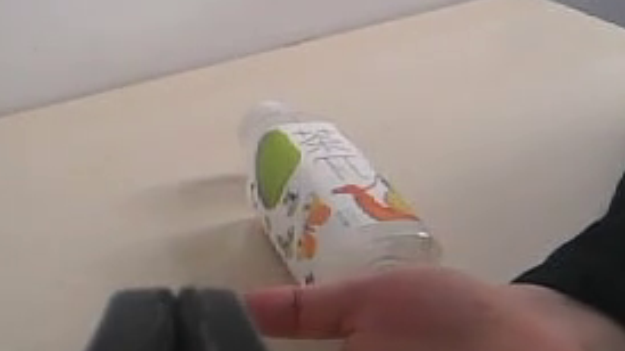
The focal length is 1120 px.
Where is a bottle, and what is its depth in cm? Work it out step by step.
Position in the image: (327, 194)
Opposite edges: (274, 249), (373, 164)
Size in the image = sqrt((373 - 274)^2 + (249 - 164)^2) = 130 px
Physical size ≈ 7.0 cm
Distance = focal length * physical size / size in the image = 1120 * 7.0 / 130 = 60.3 cm
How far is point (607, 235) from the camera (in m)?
0.44
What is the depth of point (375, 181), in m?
0.59
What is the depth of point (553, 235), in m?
0.67
